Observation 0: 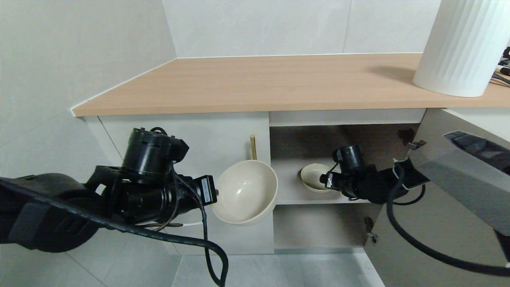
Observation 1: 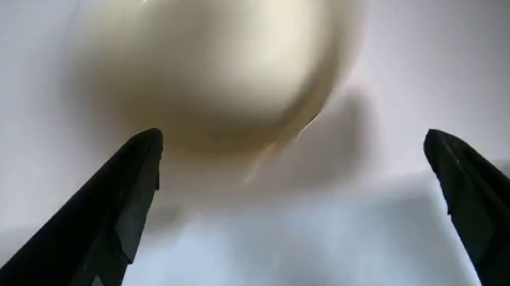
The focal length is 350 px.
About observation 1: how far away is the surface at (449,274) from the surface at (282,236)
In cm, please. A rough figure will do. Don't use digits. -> twenty-six centimetres
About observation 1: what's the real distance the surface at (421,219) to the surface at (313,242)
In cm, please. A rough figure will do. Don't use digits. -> eighteen centimetres
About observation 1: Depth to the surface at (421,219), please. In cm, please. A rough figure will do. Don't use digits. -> fifty-six centimetres
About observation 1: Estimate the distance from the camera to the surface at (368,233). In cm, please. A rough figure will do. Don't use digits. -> fifty-seven centimetres
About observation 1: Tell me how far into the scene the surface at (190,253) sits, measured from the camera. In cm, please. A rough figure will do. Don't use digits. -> sixty-three centimetres
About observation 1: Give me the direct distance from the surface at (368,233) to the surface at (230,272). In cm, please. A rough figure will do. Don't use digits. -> twenty-four centimetres
